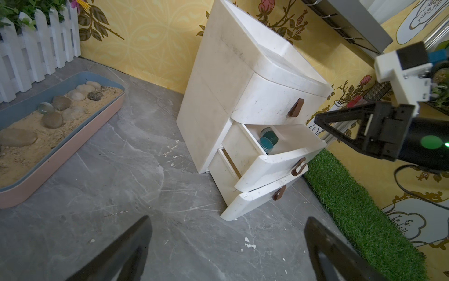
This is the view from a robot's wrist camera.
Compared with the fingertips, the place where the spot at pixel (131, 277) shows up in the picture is lower.
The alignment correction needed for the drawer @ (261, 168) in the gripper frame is 5.1 centimeters right and 5.4 centimeters down.
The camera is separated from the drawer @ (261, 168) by 22.9 centimeters.
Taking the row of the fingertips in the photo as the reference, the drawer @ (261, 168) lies above it.
